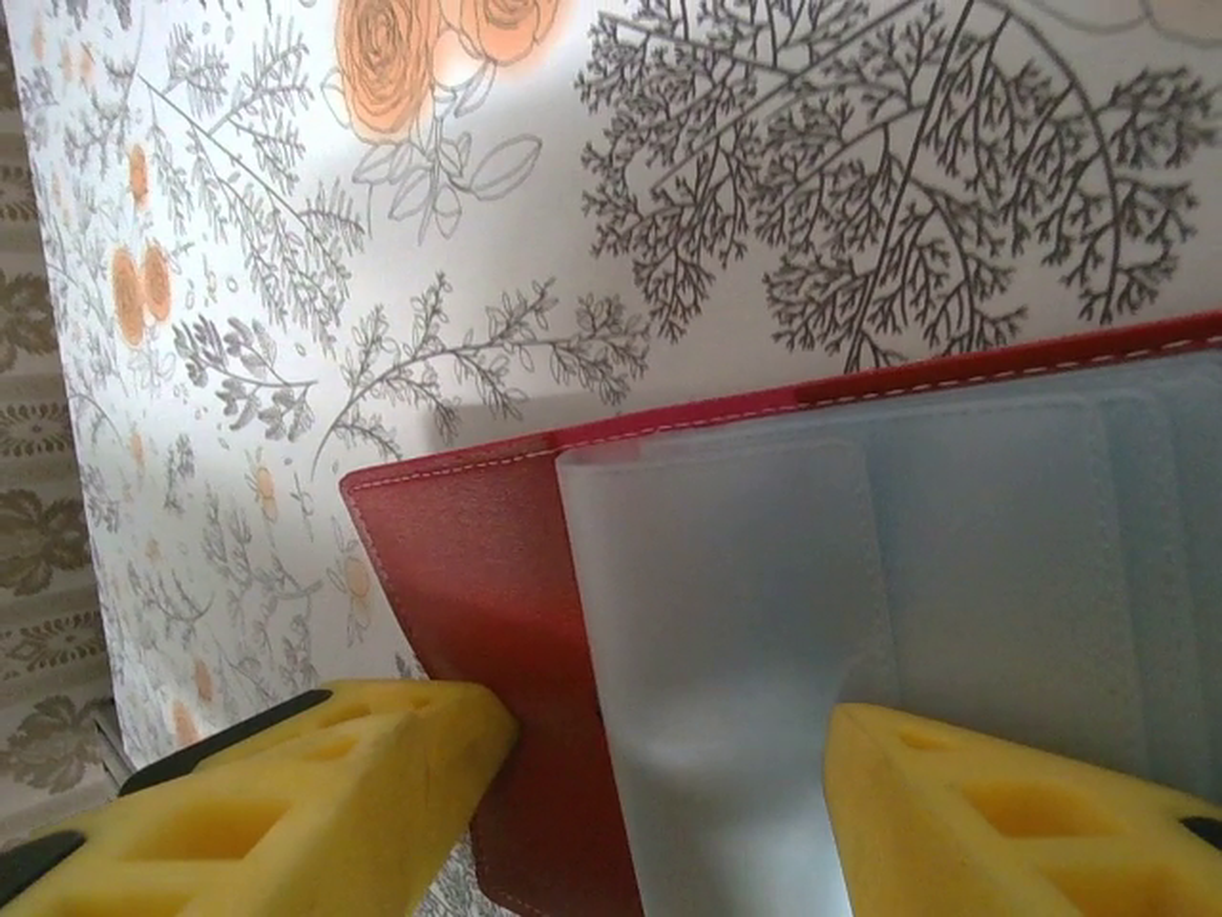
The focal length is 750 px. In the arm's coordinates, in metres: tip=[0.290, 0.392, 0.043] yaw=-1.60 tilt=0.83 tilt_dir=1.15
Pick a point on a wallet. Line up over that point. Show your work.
Wallet: at (974, 539)
Where the gripper would land: (715, 693)
Offset right in the image ~ 0.033 m
Offset up in the image ~ 0.028 m
Image right, in the arm's axes = (cos(yaw), sin(yaw)) = (cos(-1.60), sin(-1.60)) = (-0.029, -1.000)
Image up, in the arm's axes = (-sin(yaw), cos(yaw)) = (1.000, -0.029)
Move = offset right * image right + offset up * image up = 0.033 * (-0.029, -1.000) + 0.028 * (1.000, -0.029) = (0.027, -0.034) m
Target = tip + move = (0.290, 0.392) + (0.027, -0.034) = (0.317, 0.358) m
Length of the move = sqrt(0.027**2 + (-0.034)**2) = 0.043 m
Lined up before moving (within 0.02 m)? 0.043 >= 0.02, so no
